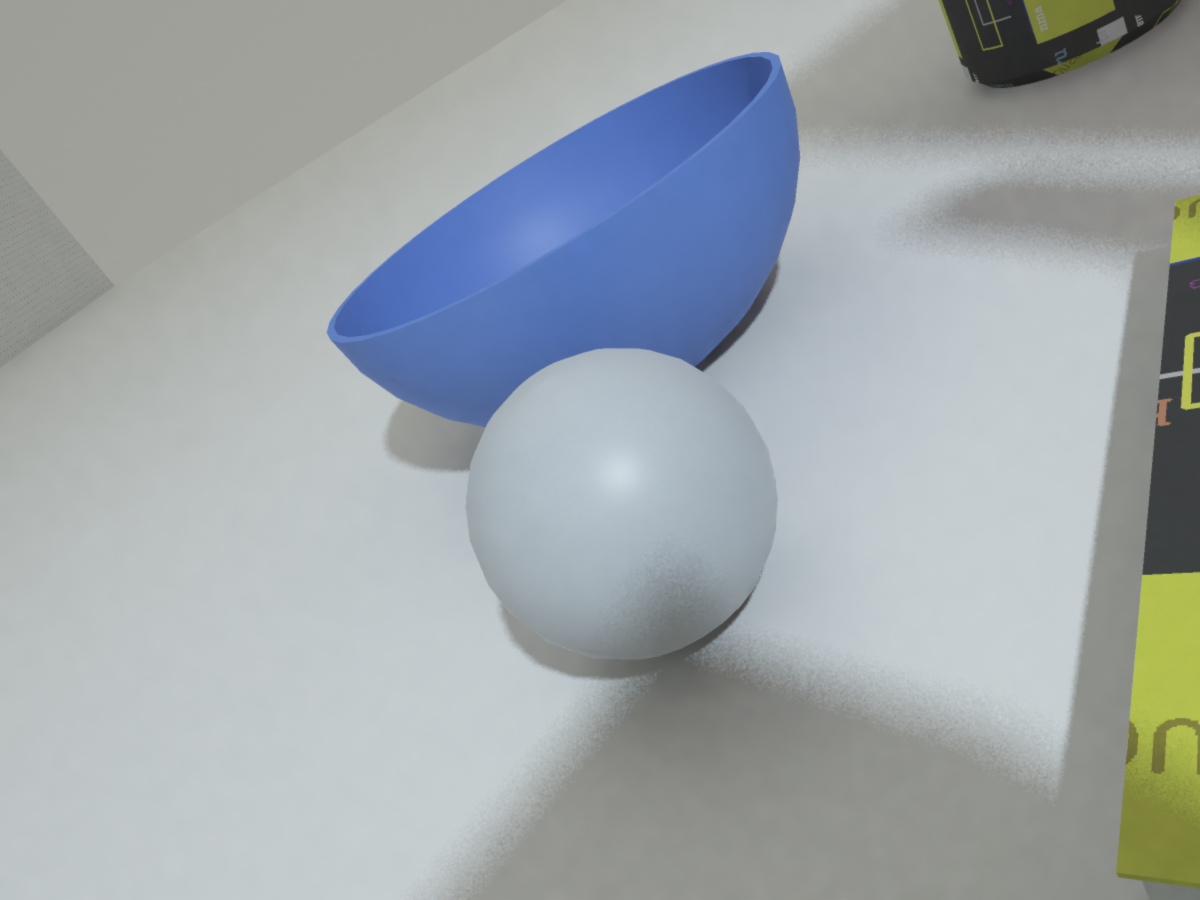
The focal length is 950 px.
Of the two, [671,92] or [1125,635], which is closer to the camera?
[1125,635]

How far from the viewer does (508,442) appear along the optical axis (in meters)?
0.184

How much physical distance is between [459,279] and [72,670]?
0.237m

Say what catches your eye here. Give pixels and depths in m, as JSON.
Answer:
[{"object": "bowl", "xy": [609, 273], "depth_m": 0.258}]

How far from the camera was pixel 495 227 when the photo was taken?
0.415 metres

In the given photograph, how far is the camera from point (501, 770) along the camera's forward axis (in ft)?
0.684

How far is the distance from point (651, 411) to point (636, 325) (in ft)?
0.320

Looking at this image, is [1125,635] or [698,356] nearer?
[1125,635]

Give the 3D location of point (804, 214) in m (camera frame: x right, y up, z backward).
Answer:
(0.085, 0.098, -0.394)

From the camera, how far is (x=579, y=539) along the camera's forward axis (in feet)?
0.570

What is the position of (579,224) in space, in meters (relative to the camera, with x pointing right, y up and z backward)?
(-0.009, 0.099, -0.416)

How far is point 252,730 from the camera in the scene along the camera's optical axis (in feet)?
0.925

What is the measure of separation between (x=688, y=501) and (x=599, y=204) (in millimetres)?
267

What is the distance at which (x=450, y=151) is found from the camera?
4.575ft

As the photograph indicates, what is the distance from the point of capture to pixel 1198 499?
0.148 meters

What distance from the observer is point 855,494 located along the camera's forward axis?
222mm

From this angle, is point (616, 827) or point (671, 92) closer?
point (616, 827)

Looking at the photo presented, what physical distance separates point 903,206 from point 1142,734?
261 millimetres
